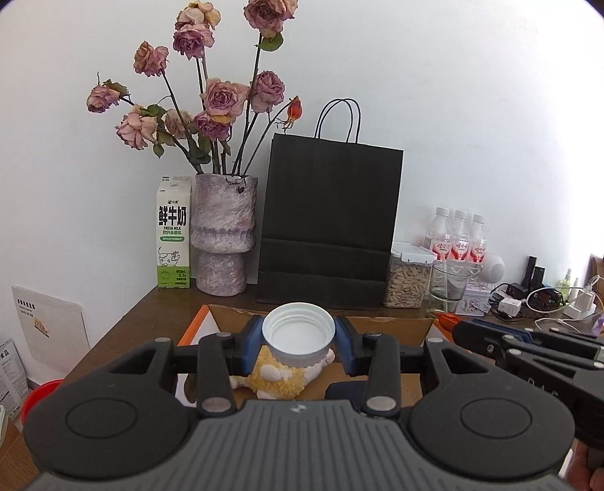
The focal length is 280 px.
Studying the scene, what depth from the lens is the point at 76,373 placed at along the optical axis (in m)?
0.252

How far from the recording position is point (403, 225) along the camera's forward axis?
2.123 ft

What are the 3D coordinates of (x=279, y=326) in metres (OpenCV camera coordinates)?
(-0.011, 0.040, 0.148)

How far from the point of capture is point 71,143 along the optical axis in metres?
0.553

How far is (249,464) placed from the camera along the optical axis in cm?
4.0

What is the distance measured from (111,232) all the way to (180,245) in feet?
0.859

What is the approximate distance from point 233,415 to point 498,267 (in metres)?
0.778

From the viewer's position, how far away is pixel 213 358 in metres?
0.082

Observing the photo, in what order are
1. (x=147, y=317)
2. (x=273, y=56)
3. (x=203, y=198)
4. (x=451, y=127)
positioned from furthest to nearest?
(x=451, y=127)
(x=273, y=56)
(x=203, y=198)
(x=147, y=317)

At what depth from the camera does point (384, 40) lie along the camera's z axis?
534 millimetres

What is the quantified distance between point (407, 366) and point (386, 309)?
1.655 feet

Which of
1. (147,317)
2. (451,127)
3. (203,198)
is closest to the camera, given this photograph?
(147,317)

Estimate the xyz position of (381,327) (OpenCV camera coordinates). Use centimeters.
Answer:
(11.4, 10.5, 37.5)

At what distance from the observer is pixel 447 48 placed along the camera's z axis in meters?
0.535

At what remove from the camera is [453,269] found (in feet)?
1.866

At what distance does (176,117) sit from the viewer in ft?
1.538

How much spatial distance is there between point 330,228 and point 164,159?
42.0cm

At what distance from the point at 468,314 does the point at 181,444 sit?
0.669m

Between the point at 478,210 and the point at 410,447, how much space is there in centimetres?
77.1

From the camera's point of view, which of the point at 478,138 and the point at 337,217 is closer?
the point at 337,217

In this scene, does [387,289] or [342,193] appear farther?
[387,289]

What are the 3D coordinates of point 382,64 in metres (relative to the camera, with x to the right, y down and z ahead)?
(0.201, -0.456, 0.551)

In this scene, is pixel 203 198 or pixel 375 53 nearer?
pixel 203 198
